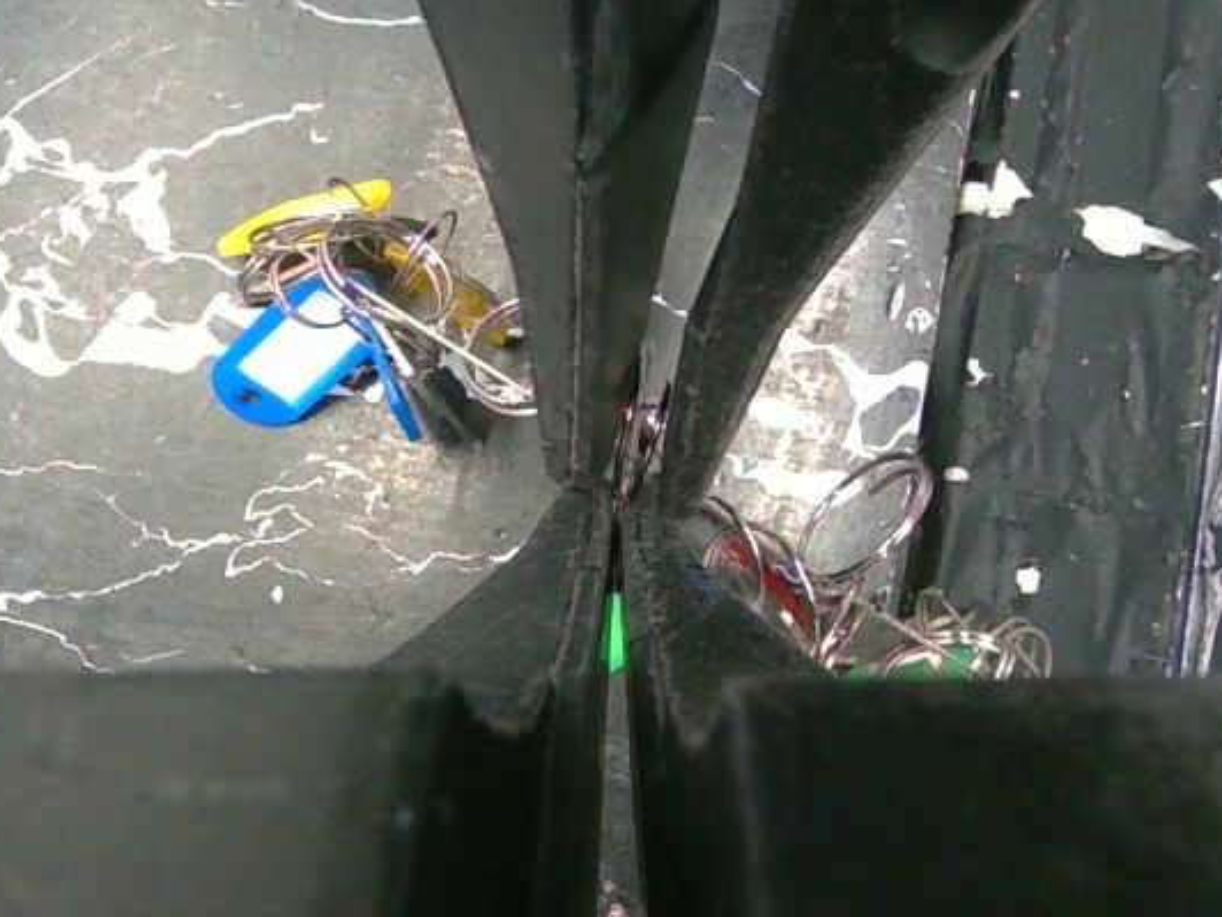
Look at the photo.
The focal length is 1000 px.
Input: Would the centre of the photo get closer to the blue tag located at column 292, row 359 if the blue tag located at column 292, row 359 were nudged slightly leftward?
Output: No
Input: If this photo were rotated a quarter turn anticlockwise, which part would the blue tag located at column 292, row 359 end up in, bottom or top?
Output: Bottom
